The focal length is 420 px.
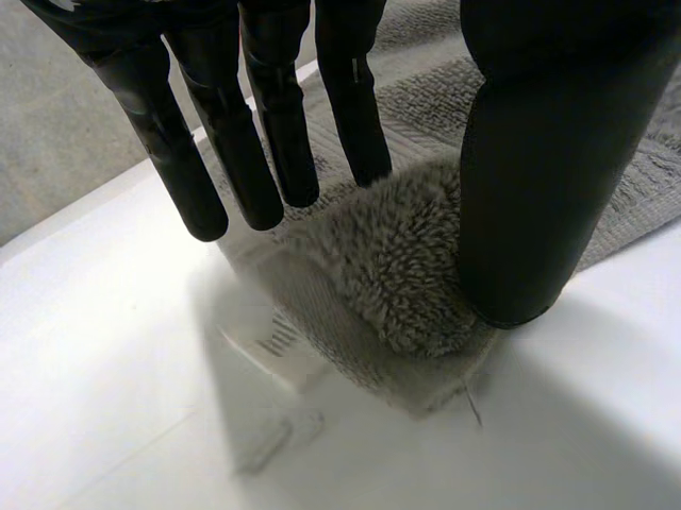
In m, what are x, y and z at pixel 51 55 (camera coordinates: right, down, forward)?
(-0.352, -0.247, 0.503)

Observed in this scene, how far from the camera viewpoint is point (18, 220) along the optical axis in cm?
55.0

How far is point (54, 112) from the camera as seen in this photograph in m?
0.524

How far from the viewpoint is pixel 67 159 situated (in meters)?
0.548

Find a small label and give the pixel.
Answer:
(279, 342)

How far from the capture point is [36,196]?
54.9 cm

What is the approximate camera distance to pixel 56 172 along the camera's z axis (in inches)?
21.60

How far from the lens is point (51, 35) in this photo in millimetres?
497

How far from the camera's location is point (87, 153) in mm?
554

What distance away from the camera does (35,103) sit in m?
0.513
